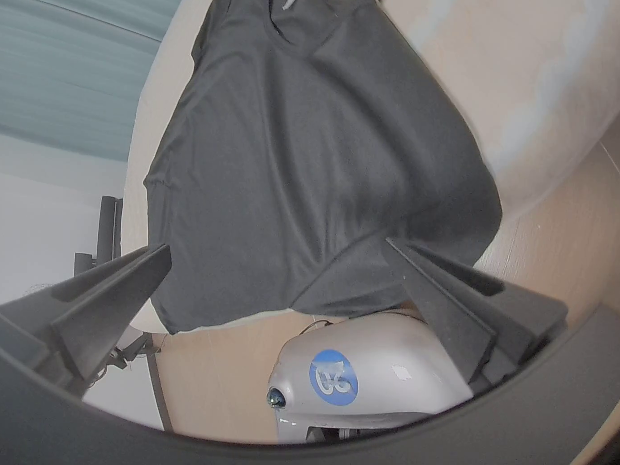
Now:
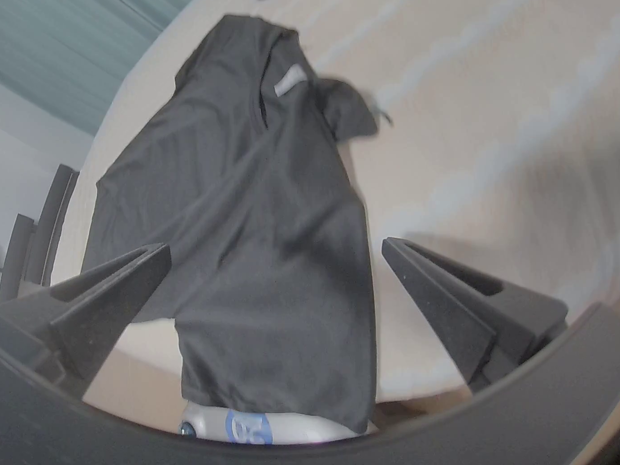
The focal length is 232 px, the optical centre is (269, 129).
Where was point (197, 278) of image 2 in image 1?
[261, 184]
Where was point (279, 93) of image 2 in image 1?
[287, 7]
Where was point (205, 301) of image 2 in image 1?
[274, 199]
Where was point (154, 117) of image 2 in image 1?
[182, 98]
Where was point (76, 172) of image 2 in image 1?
[119, 199]
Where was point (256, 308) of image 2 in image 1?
[323, 171]
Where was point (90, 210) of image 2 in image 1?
[144, 210]
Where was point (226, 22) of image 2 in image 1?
out of view
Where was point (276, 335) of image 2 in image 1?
[349, 182]
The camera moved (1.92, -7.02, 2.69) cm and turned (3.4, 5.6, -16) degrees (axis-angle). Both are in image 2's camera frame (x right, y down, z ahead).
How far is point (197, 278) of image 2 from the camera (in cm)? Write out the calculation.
Match in image 1: (261, 184)
Lens distortion: too large to triangulate
Depth ~ 16.8 cm
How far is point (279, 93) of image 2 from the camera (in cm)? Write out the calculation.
Match in image 1: (287, 7)
Lens distortion: too large to triangulate
Depth ~ 20.8 cm
